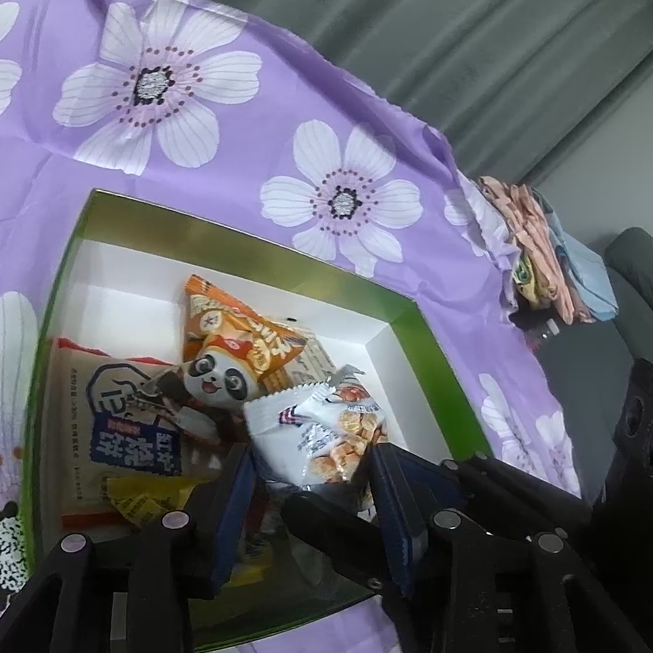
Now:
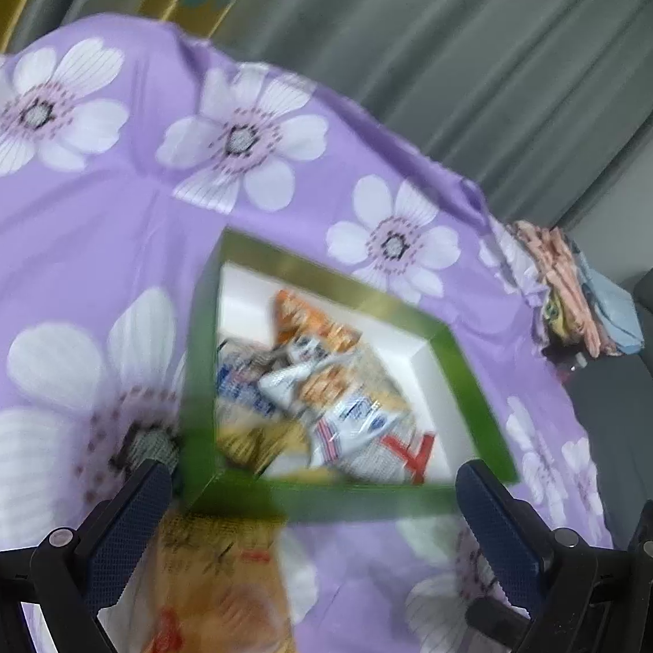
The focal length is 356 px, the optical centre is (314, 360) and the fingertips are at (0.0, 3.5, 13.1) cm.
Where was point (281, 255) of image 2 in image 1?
[186, 220]
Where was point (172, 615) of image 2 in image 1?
out of view
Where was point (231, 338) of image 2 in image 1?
[114, 359]
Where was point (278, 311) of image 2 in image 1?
[187, 307]
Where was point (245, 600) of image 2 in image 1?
out of view
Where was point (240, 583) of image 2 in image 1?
out of view
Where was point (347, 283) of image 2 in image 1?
[280, 255]
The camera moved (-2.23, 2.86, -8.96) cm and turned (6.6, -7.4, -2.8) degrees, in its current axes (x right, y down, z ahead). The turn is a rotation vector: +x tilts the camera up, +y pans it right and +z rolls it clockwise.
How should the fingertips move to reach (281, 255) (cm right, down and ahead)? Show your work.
Same point in image 1: (186, 220)
Lens distortion: too large to triangulate
Depth ≈ 28.4 cm
Right of the camera ≈ -2.8 cm
Down from the camera ≈ -8.7 cm
From the fingertips = (right, down, depth) - fingertips = (-2.8, -8.7, 28.4) - (0.0, 3.5, 13.1) = (-2.8, -12.2, 15.3) cm
Would the fingertips close on that exact spot? no
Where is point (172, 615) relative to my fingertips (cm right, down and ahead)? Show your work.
Same point in image 1: out of view, so can't triangulate
Depth ≈ 11.7 cm
Right of the camera ≈ -6.2 cm
Down from the camera ≈ 11.1 cm
From the fingertips = (right, down, depth) - fingertips = (-6.2, 11.1, 11.7) - (0.0, 3.5, 13.1) = (-6.2, 7.6, -1.4) cm
Would the fingertips close on that exact spot? no
